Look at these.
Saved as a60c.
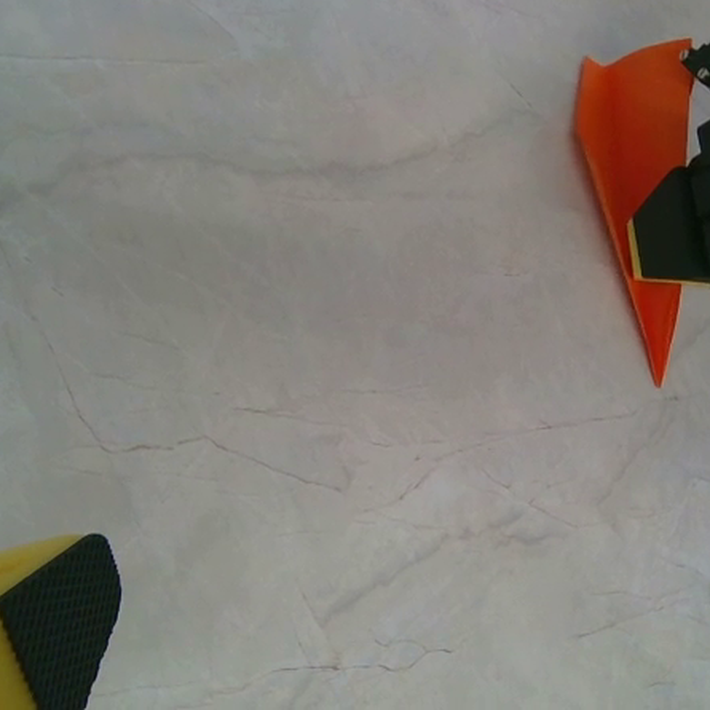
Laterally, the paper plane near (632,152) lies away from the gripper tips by 127mm to the right.
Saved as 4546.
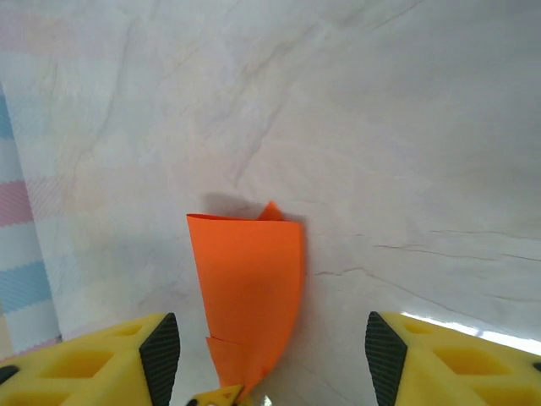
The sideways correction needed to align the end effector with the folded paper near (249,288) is 13mm to the left.
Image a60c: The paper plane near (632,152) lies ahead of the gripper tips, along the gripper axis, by 305mm.
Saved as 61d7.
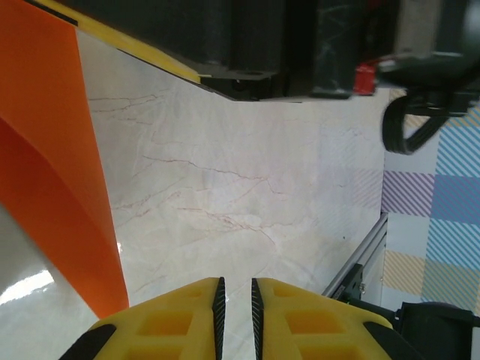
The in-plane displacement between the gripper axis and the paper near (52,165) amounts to 63mm to the left and 34mm up.
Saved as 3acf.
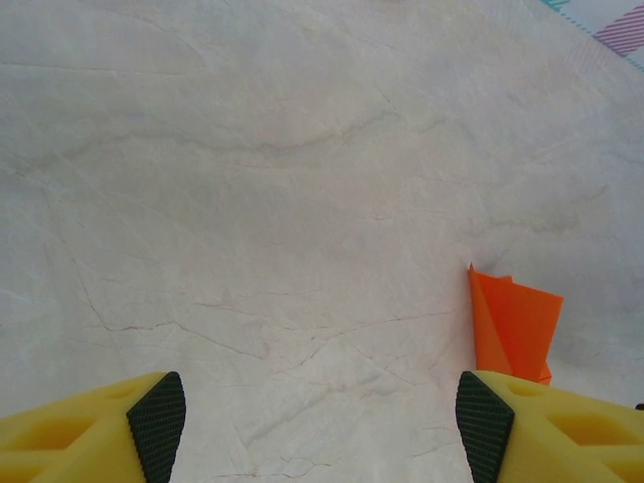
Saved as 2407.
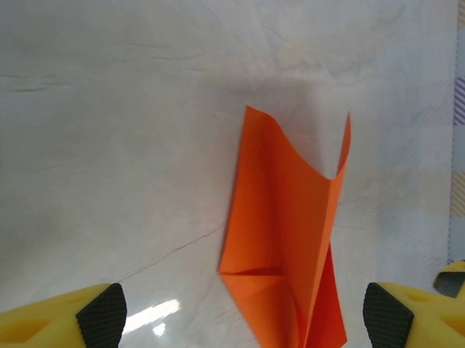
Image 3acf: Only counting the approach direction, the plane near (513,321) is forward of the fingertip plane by 190mm.
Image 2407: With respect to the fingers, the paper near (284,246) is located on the right.
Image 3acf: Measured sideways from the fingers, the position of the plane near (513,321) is 160mm to the right.
